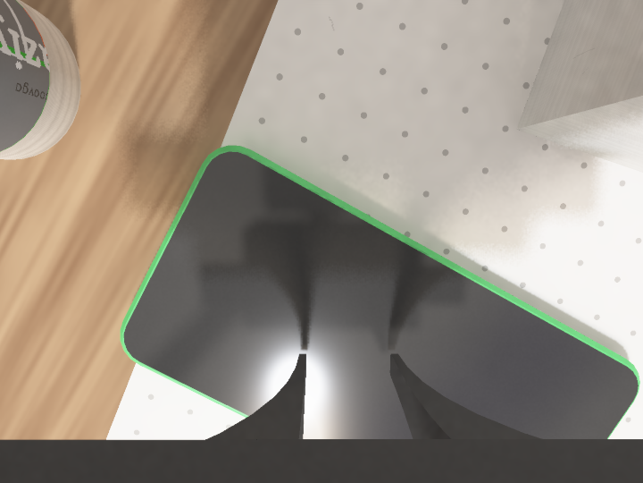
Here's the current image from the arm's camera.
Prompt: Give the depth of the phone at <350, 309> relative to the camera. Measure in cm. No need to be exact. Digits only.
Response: 13

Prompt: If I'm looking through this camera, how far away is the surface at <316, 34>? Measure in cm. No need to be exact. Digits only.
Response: 12

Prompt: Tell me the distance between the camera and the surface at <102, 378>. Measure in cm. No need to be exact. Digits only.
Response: 14

